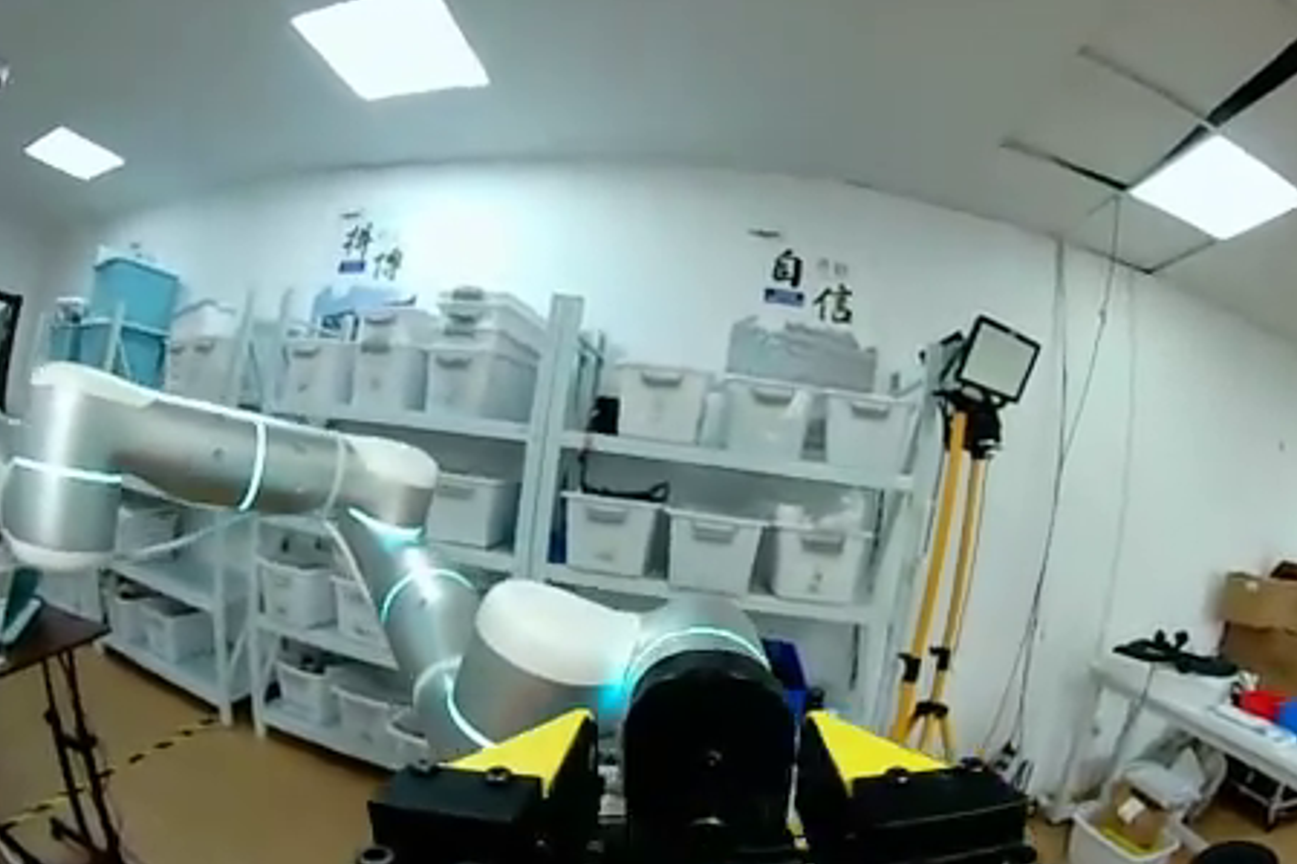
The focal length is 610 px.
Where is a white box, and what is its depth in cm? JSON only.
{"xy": [610, 530], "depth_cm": 180.0}
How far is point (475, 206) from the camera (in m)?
2.378
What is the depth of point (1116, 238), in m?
2.130
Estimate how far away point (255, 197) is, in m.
2.396
